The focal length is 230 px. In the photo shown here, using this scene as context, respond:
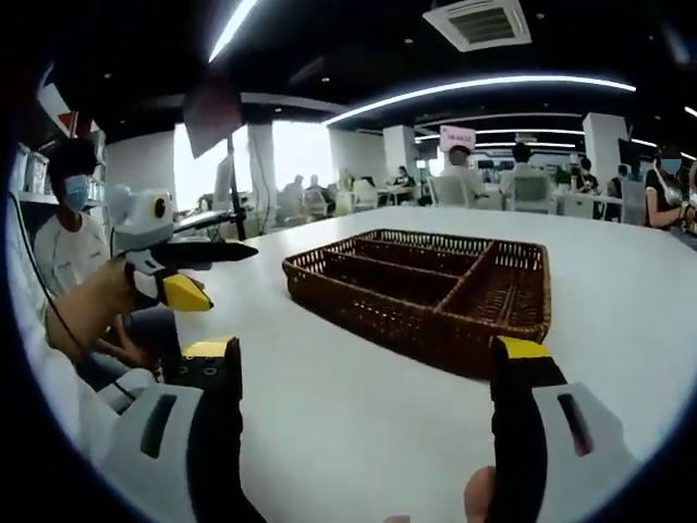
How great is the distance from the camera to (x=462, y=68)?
7.494 ft

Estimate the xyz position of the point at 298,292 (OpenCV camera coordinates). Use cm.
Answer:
(-8.9, 6.8, 31.5)

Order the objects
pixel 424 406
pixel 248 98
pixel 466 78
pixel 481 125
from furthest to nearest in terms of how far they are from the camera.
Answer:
1. pixel 481 125
2. pixel 248 98
3. pixel 466 78
4. pixel 424 406

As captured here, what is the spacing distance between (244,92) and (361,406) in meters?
4.206

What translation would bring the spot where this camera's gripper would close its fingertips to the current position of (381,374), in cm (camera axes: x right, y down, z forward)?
(0.6, 5.6, 4.7)

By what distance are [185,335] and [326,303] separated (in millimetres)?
200

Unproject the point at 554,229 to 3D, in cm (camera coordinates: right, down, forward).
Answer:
(66.6, -5.1, 58.9)

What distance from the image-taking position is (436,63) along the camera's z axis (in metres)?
2.352

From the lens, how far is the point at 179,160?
2.729m

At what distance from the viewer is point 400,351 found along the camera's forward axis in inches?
7.92

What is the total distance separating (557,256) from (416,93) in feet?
12.633

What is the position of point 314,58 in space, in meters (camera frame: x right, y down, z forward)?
(-0.643, -2.533, 2.345)

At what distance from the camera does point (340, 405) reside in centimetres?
14.3

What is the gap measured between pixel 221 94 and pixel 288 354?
3.089 ft

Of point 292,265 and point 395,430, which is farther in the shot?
point 292,265

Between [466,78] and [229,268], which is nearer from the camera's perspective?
[229,268]

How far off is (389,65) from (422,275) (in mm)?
3502

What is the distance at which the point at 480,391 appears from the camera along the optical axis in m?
0.136

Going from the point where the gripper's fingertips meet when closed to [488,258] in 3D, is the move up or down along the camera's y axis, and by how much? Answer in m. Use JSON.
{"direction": "up", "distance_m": 0.034}

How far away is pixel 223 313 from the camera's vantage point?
28.2 centimetres

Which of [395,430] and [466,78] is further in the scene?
[466,78]

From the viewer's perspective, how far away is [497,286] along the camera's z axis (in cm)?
28.0

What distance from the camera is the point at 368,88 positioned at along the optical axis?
11.173 feet

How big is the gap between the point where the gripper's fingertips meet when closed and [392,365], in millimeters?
79

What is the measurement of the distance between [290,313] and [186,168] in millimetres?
3976

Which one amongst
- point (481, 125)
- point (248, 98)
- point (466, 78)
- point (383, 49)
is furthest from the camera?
point (481, 125)

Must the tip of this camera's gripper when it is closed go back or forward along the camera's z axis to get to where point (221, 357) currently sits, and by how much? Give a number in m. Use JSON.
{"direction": "back", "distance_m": 0.054}
